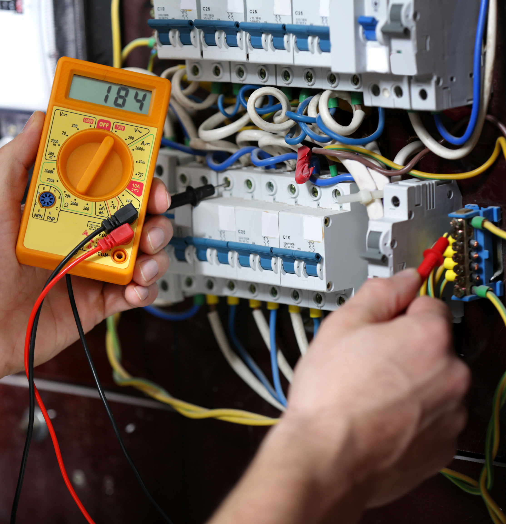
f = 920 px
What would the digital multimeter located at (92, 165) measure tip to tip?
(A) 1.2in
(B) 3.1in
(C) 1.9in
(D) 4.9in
D
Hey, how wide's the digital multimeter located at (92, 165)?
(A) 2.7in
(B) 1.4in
A
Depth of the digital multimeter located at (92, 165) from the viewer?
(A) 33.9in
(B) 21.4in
B
